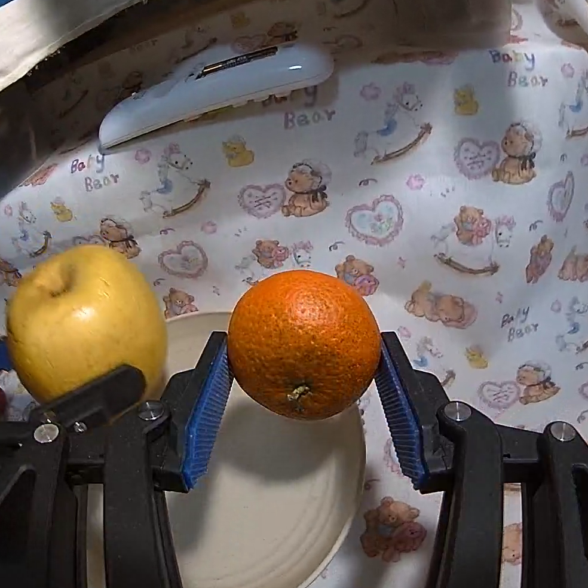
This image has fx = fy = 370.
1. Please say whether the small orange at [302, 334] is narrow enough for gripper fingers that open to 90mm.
yes
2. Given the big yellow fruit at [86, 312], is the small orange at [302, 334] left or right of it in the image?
right
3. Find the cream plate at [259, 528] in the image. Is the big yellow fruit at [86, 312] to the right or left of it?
left
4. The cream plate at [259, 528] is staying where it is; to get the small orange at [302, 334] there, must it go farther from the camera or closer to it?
farther
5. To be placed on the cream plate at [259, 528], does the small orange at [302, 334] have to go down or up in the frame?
down
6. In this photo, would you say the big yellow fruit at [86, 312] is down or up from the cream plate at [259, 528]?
up
